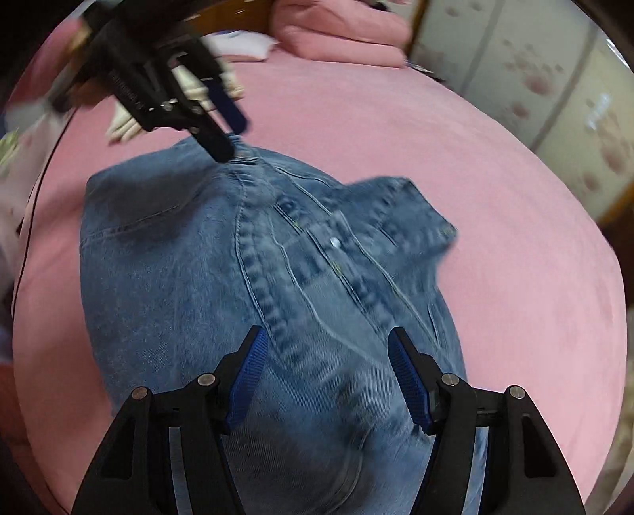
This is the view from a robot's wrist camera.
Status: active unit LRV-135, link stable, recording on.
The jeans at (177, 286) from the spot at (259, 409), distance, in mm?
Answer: 144 millimeters
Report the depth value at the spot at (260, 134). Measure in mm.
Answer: 382 millimeters
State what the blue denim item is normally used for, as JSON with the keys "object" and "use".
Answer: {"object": "denim garment", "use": "worn as clothing"}
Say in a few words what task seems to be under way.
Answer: Handling or folding a denim garment
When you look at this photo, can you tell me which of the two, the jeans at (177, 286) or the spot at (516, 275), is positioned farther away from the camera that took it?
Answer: the spot at (516, 275)
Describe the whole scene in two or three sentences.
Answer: A blue denim garment lies on a pink, bed-like surface, with black gripper jaws with blue pads in the foreground. Another black gripper reaches in from the upper left, near a hand. Folded pink fabric and pale panels with a floral-looking pattern are visible in the background.
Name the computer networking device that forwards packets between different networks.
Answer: A router
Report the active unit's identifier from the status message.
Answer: LRV-135
